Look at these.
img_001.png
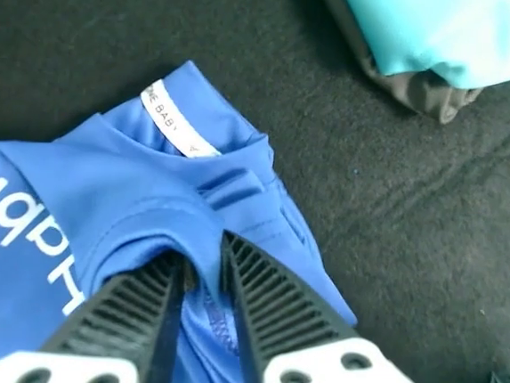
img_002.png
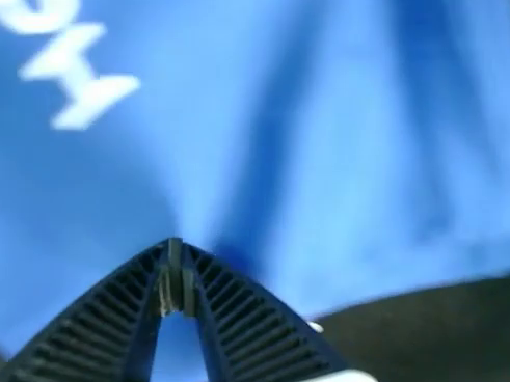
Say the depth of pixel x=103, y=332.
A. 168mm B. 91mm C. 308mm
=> B. 91mm
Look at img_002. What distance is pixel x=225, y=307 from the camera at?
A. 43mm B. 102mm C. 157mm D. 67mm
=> B. 102mm
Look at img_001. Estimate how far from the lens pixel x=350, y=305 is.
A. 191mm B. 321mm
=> A. 191mm
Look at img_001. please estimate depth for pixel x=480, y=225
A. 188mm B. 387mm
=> A. 188mm
